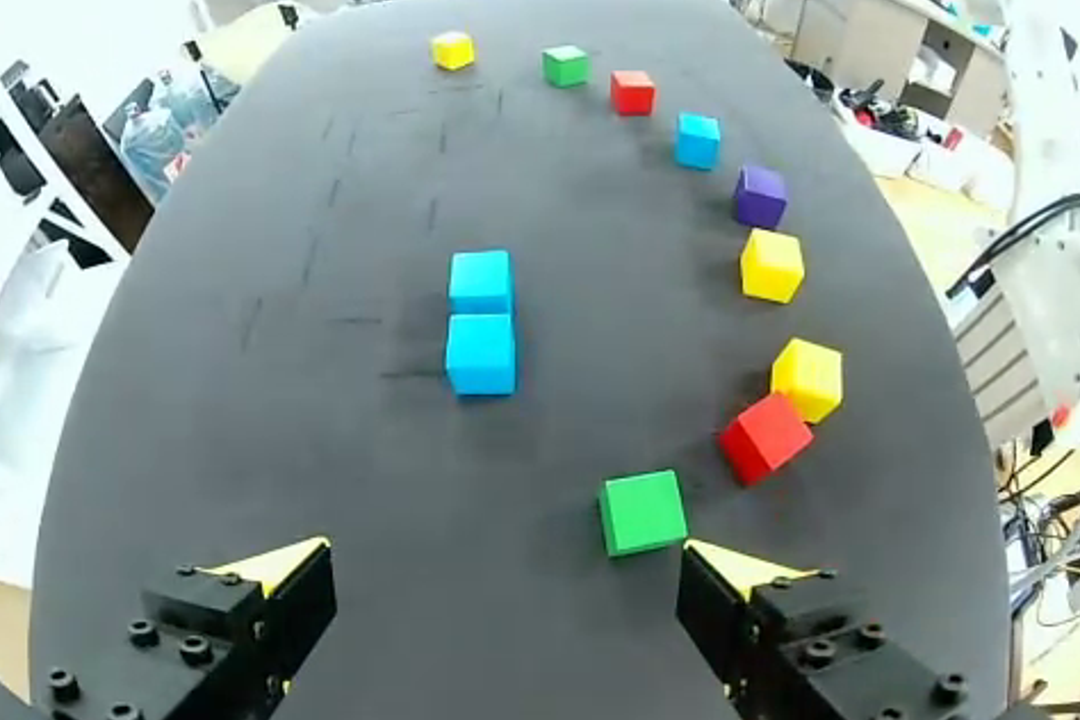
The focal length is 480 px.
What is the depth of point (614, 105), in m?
0.363
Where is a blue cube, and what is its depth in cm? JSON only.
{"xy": [479, 338], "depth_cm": 23.0}
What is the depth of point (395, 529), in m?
0.218
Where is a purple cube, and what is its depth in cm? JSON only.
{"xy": [759, 190], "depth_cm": 26.4}
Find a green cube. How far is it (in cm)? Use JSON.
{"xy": [643, 511], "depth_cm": 18.5}
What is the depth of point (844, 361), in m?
0.237
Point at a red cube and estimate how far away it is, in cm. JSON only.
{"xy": [768, 431], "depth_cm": 19.4}
